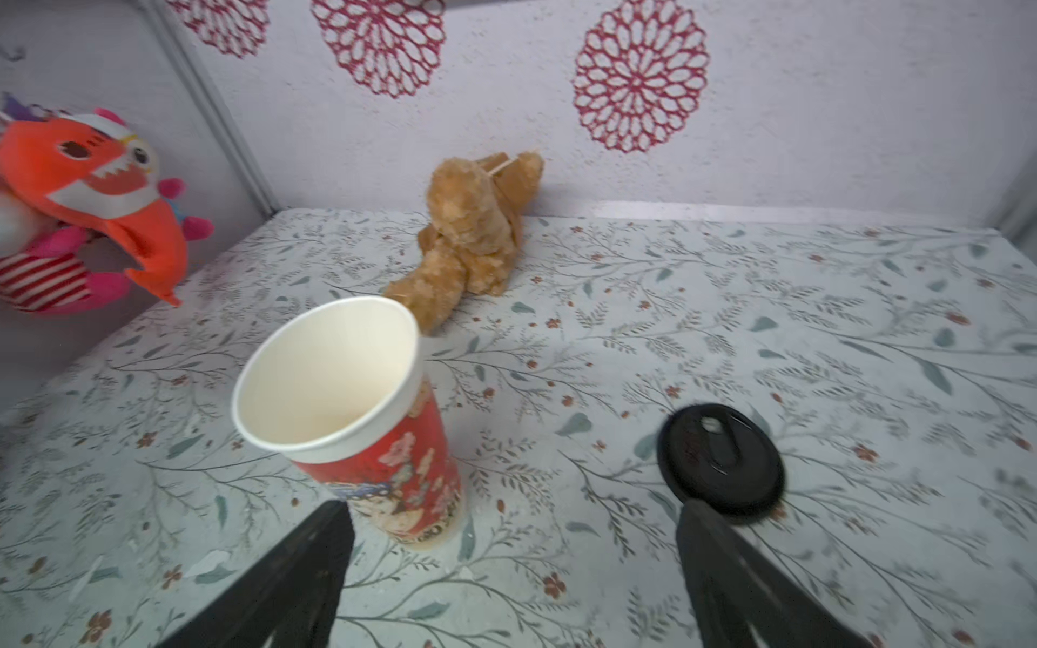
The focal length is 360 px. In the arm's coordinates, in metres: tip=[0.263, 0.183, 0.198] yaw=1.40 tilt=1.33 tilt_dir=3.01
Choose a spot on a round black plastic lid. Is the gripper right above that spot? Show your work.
Round black plastic lid: at (722, 457)
Spot straight below the gripper: below the image
Offset right in the image ~ 0.131 m
Offset up in the image ~ 0.108 m
Image right, in the arm's axes = (cos(yaw), sin(yaw)) = (cos(1.40), sin(1.40)) = (0.170, 0.985)
Image up, in the arm's axes = (-sin(yaw), cos(yaw)) = (-0.985, 0.170)
Move = offset right * image right + offset up * image up = 0.131 * (0.170, 0.985) + 0.108 * (-0.985, 0.170) = (-0.084, 0.147) m
Goal = tip + move = (0.263, 0.183) + (-0.084, 0.147) = (0.179, 0.330) m
Distance to move = sqrt((-0.084)**2 + 0.147**2) = 0.169 m
Lined up (within 0.02 m)? 0.169 >= 0.02, so no
